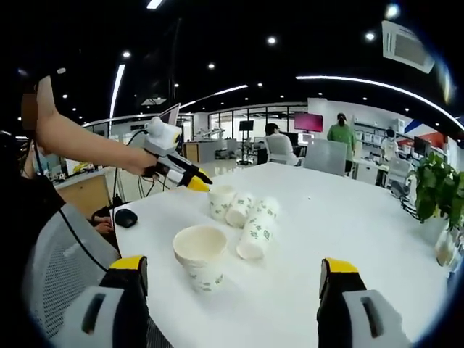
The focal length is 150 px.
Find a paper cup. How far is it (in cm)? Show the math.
Pixel: (242, 203)
Opposite edges: (232, 226), (247, 193)
Size in pixels = √((247 − 232)² + (226 − 193)²) = 36 px
Physical size ≈ 9.9 cm
Distance = focal length × physical size ÷ size in pixels = 150 × 9.9 ÷ 36 = 41.2 cm
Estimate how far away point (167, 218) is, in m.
0.419
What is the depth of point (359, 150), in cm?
205.8
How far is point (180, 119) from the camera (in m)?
4.850
